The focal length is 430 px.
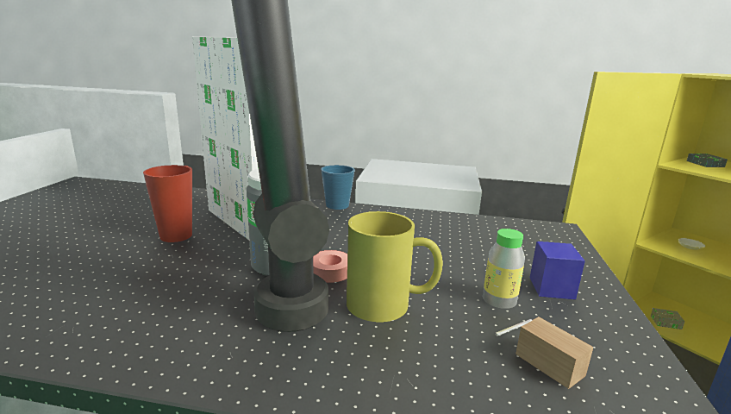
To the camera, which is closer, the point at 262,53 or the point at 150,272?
the point at 262,53

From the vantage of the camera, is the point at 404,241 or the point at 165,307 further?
the point at 165,307

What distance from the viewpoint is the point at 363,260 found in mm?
485

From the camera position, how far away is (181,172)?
70.2 cm

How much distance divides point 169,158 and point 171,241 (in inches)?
46.14

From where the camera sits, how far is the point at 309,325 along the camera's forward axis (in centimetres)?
48.6

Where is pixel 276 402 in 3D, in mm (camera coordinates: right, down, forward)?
(-80, 175, 388)

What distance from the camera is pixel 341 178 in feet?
2.69

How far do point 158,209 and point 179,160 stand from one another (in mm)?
1234

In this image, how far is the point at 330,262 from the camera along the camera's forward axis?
62.9 centimetres

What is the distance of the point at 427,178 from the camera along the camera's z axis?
6.047 feet

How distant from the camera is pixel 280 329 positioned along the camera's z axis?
478 millimetres

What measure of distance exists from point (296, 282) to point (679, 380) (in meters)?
0.40

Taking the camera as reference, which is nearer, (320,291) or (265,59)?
(265,59)

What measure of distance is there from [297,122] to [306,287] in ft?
0.61

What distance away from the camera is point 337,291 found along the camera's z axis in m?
0.57

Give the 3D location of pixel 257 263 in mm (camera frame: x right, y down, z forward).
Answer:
(-148, 77, 591)
